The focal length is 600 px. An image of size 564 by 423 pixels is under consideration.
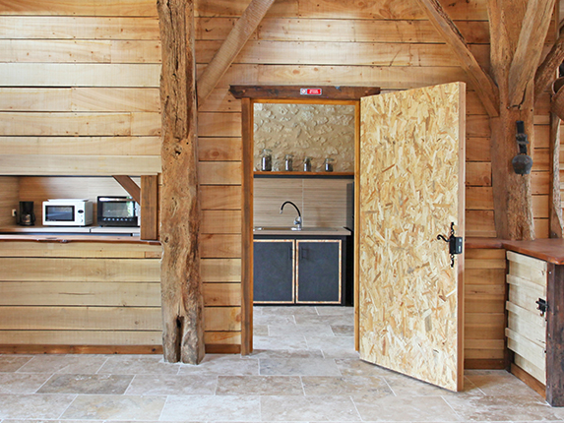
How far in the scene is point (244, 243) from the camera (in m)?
4.75

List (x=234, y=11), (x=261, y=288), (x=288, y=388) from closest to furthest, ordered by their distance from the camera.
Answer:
(x=288, y=388)
(x=234, y=11)
(x=261, y=288)

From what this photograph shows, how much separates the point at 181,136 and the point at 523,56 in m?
2.45

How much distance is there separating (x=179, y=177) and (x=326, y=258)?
270 centimetres

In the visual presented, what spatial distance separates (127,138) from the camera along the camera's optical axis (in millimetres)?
4673

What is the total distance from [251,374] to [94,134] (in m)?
2.20

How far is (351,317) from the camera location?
6.22 m

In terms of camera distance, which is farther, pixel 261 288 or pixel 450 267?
pixel 261 288

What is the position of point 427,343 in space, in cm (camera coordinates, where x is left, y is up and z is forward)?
(-99, -91, 411)

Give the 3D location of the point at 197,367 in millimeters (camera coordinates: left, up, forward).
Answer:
(634, -1163, 4389)

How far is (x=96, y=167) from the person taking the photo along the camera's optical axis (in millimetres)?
4644

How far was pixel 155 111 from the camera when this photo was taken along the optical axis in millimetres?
4668

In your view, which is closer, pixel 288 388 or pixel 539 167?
pixel 288 388

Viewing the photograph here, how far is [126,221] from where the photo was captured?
21.6 feet

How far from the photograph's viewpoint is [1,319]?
4639mm

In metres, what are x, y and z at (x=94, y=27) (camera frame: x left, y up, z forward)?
(1.46, 1.43, 4.65)

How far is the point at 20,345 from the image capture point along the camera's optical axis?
465cm

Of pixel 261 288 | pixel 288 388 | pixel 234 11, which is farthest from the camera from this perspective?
pixel 261 288

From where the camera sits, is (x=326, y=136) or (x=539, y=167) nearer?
(x=539, y=167)

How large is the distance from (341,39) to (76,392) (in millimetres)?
3207

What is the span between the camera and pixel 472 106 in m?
4.76

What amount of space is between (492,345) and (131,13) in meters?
3.73

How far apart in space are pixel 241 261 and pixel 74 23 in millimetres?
2260
